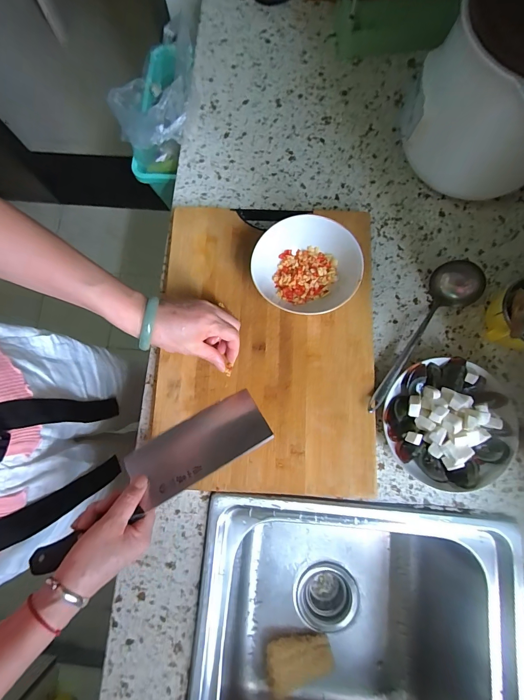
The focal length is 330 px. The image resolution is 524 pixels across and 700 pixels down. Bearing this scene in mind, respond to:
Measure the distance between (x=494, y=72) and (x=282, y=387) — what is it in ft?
1.35

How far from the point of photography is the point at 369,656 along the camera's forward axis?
22.59 inches

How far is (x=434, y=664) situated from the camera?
1.749 ft

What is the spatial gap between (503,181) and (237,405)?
1.588ft

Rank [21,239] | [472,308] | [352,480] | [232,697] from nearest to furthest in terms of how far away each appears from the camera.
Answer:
[21,239], [352,480], [472,308], [232,697]

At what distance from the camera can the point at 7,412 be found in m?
0.34

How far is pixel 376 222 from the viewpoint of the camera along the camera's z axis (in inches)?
20.12

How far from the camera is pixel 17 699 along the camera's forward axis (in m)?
0.86

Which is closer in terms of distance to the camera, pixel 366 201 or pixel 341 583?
pixel 366 201

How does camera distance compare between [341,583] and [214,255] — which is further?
[341,583]

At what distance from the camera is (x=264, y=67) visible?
1.865ft

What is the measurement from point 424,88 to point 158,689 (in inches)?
31.61

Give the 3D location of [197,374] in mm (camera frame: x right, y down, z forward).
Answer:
(-88, 34, 449)

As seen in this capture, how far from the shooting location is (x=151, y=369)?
0.47m

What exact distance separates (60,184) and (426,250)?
149.6 cm

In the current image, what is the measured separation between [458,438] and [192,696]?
1.474 ft

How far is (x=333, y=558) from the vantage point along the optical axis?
0.62 meters

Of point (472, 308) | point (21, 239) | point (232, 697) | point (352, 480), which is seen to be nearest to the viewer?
point (21, 239)

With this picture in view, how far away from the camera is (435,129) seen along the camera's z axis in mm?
433

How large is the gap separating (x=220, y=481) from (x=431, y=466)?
0.27 meters

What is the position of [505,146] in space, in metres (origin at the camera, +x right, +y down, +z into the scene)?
(0.288, -0.240, 0.389)

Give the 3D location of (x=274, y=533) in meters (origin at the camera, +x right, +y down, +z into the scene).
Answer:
(0.023, 0.343, 0.617)

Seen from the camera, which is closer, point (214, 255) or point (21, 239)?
point (21, 239)
